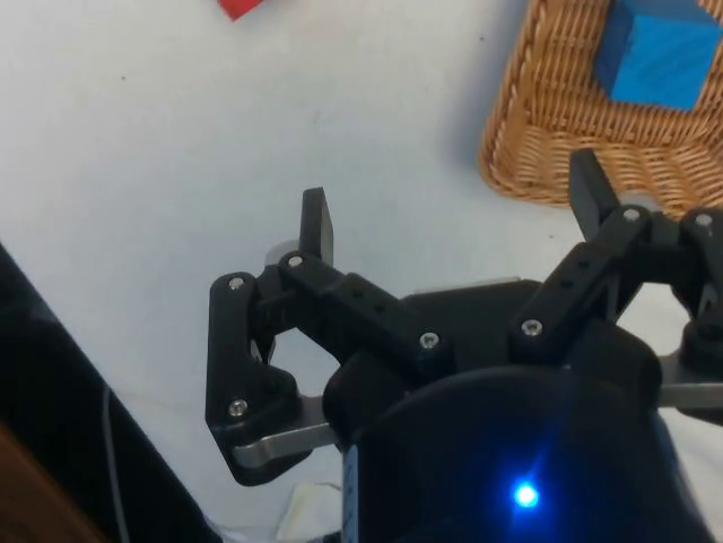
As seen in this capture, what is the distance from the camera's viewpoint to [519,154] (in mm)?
460

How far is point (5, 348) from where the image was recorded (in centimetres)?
78.6

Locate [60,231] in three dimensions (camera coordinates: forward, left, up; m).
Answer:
(0.586, 0.256, 0.044)

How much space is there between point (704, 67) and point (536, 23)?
0.319 feet

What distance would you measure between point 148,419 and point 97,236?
240 millimetres

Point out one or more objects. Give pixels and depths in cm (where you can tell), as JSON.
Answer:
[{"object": "woven basket", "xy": [531, 136], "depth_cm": 47.1}, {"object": "blue cube", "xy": [656, 52], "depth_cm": 38.3}, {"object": "red cube", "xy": [240, 8]}]

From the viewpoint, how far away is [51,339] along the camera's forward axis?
0.765 meters

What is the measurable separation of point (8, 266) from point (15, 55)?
20.8cm

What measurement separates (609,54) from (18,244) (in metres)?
0.493

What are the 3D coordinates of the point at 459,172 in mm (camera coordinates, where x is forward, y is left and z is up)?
(519, -72, 84)

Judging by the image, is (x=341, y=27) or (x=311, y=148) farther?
(x=311, y=148)

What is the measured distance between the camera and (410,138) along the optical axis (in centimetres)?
50.5

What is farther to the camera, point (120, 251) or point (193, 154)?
point (120, 251)

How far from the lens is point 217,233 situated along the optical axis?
1.884 ft

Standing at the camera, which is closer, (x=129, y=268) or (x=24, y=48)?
(x=24, y=48)

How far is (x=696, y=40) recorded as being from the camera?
377 mm

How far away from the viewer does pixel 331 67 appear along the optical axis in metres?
0.475

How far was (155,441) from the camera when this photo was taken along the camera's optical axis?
0.765 m
